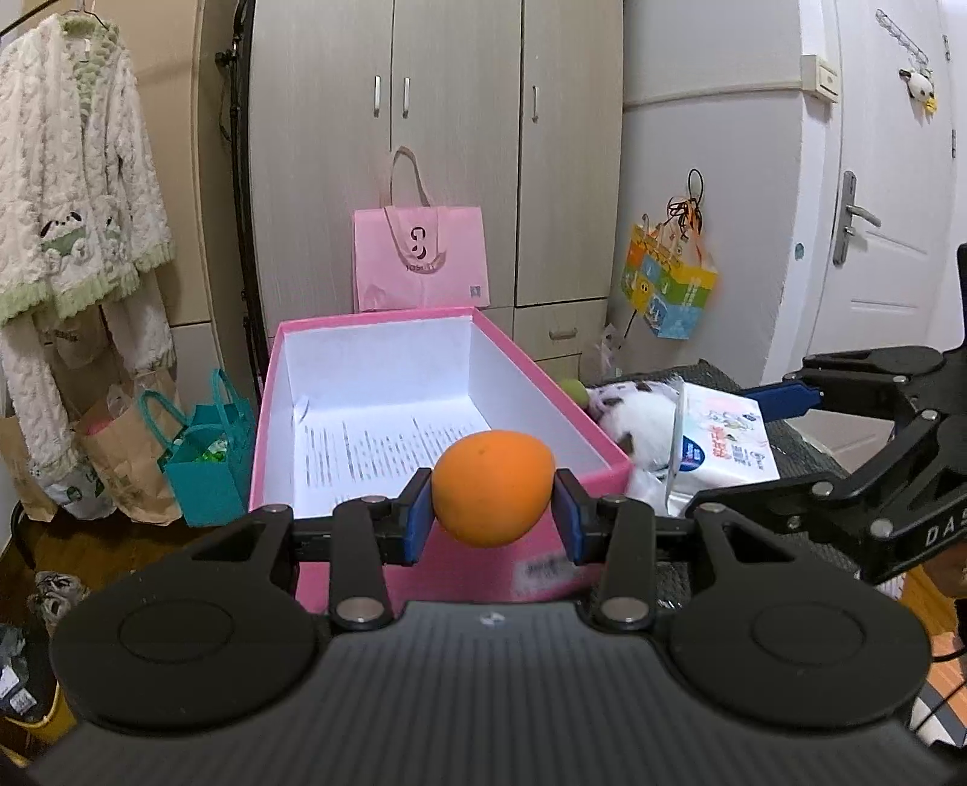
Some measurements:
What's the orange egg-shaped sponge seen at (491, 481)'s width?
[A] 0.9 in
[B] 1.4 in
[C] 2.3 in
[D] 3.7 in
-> B
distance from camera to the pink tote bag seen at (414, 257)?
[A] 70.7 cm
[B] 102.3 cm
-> B
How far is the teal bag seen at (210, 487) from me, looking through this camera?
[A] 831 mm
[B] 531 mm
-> A
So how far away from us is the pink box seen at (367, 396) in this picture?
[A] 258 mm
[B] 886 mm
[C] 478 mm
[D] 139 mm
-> C
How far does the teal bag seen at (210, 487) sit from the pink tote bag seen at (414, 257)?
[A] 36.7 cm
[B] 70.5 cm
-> B
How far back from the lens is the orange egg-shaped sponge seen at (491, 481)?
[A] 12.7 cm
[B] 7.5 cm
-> A
